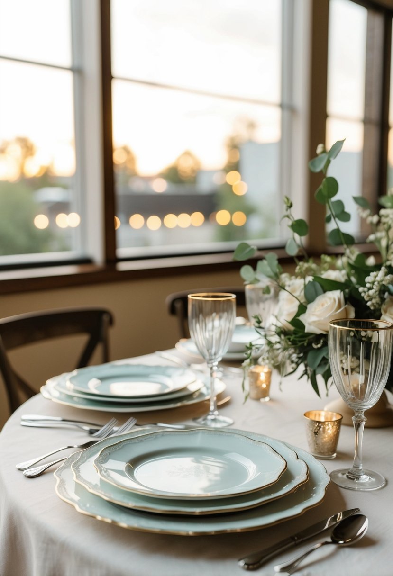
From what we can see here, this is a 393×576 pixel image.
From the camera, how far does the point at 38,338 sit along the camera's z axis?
1.64 meters

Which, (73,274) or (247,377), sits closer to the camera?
(247,377)

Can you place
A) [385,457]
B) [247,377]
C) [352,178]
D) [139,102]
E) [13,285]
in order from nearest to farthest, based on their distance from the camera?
[385,457] < [247,377] < [13,285] < [139,102] < [352,178]

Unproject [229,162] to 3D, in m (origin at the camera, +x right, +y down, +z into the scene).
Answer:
(0.19, -0.72, 3.33)

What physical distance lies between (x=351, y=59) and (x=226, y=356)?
338 centimetres

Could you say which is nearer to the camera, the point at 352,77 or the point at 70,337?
the point at 70,337

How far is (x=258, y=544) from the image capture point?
2.05ft

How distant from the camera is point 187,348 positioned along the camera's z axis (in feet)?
4.82

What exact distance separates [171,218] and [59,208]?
2.22ft

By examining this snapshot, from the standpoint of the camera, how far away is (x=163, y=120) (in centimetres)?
294

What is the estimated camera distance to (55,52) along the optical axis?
2.46 metres

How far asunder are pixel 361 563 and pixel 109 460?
33cm

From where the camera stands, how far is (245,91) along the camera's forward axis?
11.0 feet

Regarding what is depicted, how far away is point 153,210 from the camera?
2.93 meters

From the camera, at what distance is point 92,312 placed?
178cm

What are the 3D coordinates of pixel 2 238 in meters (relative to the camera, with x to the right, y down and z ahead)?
(-0.79, -0.20, 2.35)

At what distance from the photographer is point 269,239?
3.59 m

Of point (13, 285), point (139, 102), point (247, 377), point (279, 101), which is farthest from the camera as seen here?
point (279, 101)

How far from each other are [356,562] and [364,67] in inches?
168

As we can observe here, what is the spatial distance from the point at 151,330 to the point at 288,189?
1.55 m

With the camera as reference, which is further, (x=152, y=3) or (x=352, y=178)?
(x=352, y=178)

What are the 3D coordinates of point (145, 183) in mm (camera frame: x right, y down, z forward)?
(-255, -520, 2887)

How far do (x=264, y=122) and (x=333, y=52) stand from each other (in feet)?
2.99
